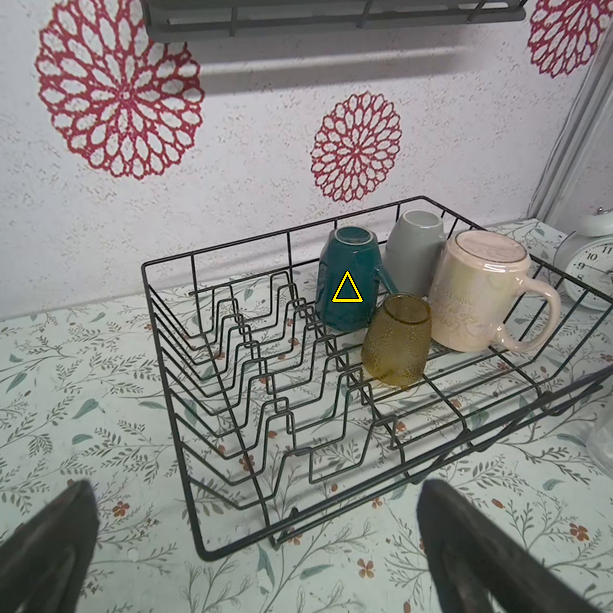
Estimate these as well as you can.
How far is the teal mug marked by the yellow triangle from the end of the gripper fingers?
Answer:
34.7 centimetres
